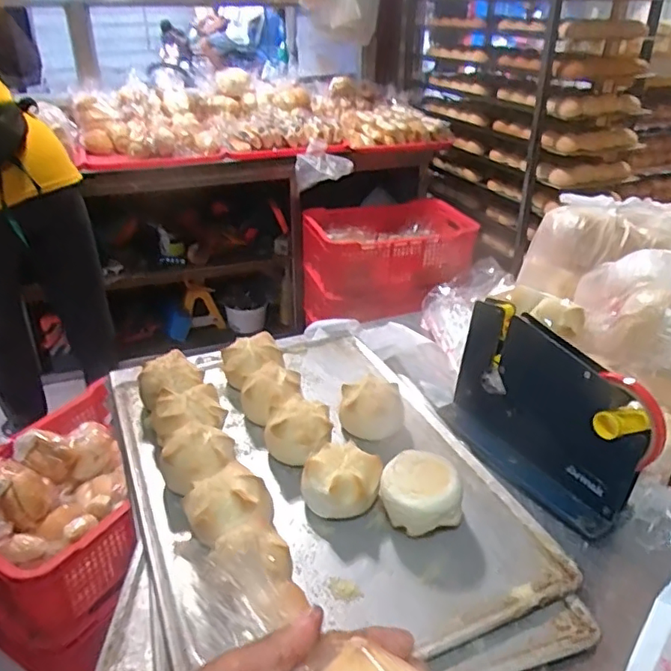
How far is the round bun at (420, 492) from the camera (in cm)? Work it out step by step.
Opposite edges: (420, 450), (420, 536)
Real size ≈ 8.0 cm
Size in pixels = 536 - 450 = 86 px
Focal length ≈ 580 px
Distance = focal length × real size / size in pixels = 580 × 8.0 / 86 = 54.0 cm
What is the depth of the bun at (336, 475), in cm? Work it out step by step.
Opposite edges: (300, 480), (380, 480)
Real size ≈ 7.7 cm
Size in pixels = 380 - 300 = 80 px
Distance = focal length × real size / size in pixels = 580 × 7.7 / 80 = 55.8 cm
